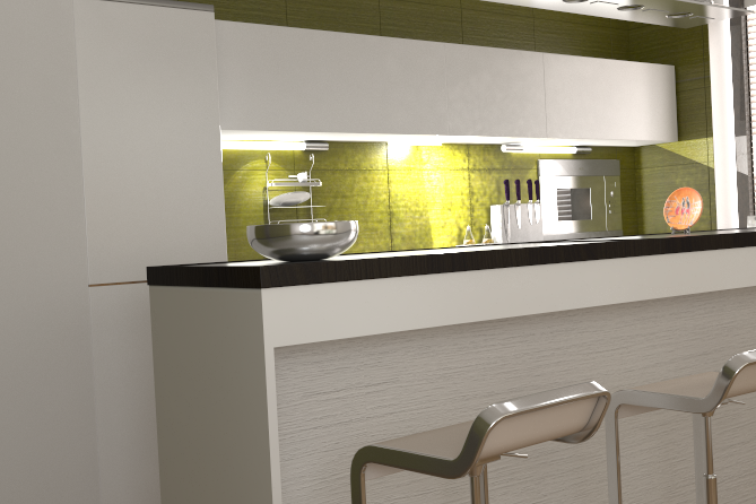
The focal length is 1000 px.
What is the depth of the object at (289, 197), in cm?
440.4
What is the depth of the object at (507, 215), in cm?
512.7
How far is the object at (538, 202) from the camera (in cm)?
526.2
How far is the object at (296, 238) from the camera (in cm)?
282.2
